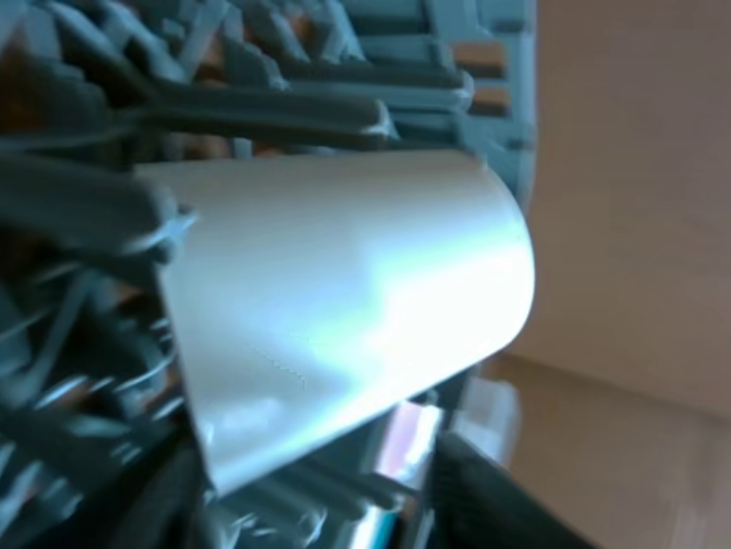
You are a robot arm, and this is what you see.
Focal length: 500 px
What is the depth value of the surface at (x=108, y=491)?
63 millimetres
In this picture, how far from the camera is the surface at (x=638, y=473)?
1138 millimetres
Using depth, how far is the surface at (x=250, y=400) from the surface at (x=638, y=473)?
1283 millimetres
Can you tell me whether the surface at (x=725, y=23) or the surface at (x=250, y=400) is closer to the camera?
The surface at (x=250, y=400)
